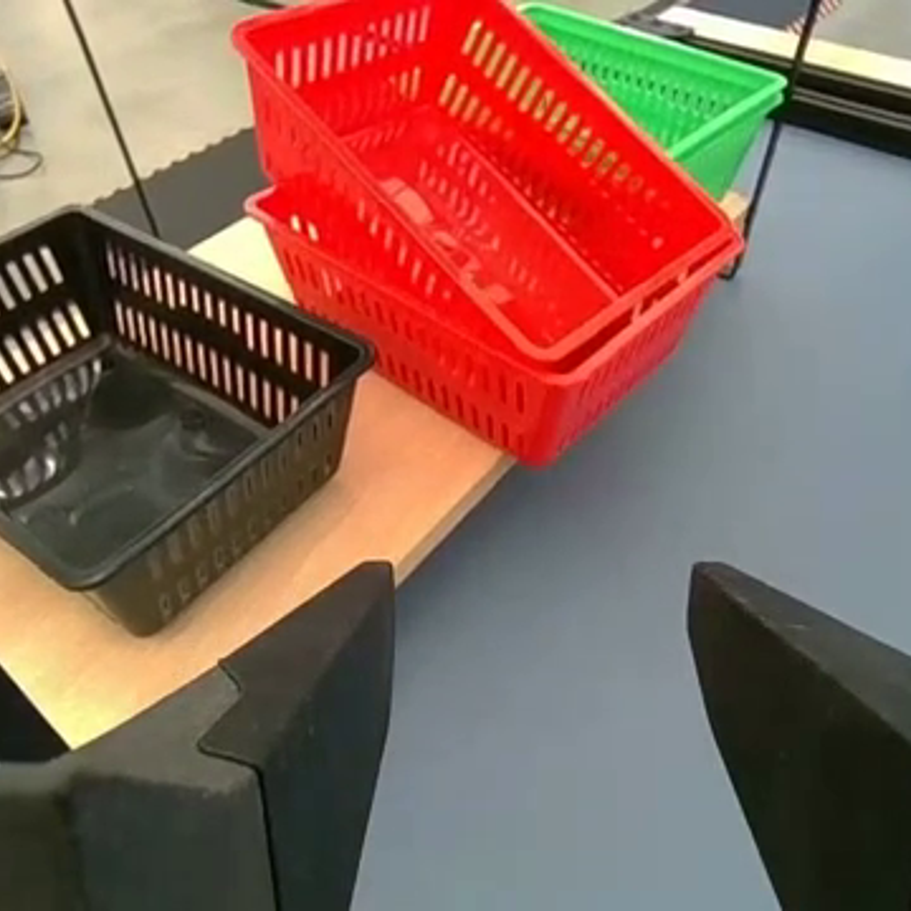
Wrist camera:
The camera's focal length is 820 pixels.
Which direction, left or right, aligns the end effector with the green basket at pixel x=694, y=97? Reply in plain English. From what I can see, right.
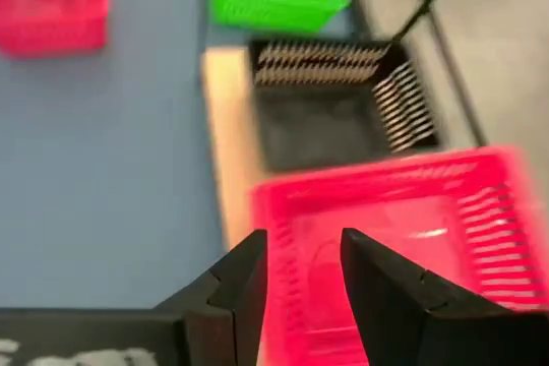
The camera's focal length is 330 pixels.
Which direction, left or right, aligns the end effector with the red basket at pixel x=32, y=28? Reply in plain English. From what I can see, left.
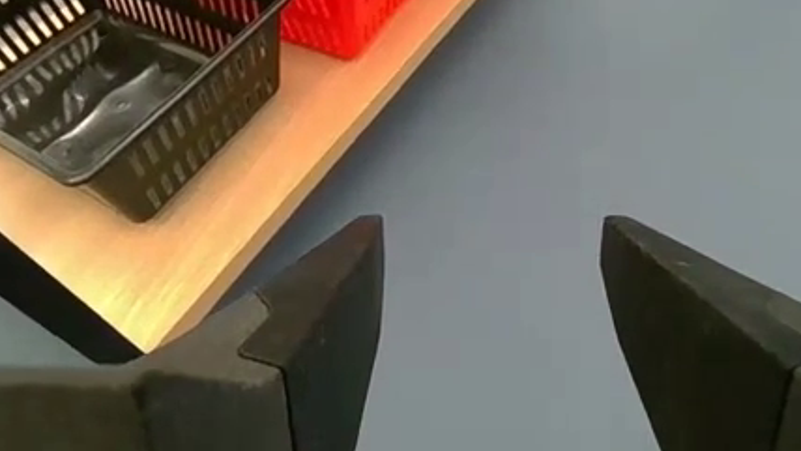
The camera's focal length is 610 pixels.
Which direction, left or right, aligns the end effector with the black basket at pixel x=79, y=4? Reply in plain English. From what I can see, left.
